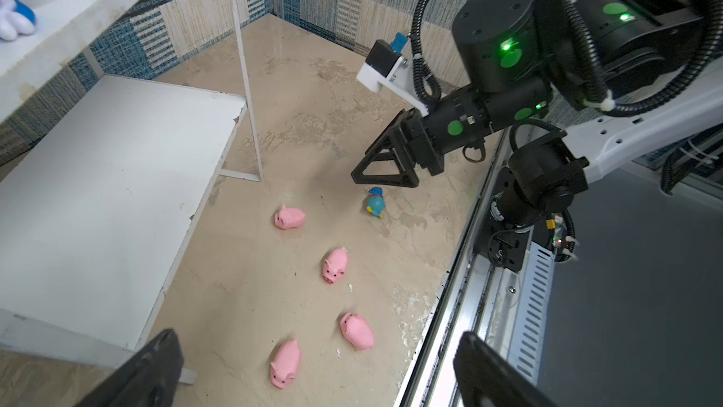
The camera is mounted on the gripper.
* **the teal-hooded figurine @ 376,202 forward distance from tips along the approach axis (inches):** 13.2
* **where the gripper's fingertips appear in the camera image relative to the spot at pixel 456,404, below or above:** above
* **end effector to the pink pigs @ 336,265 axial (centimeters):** 24.4
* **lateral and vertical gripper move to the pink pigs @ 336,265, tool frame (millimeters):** 24 to the right and 179 down
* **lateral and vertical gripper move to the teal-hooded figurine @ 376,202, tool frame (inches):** 3.8 to the right and 5.4 down
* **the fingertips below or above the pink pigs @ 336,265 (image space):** below
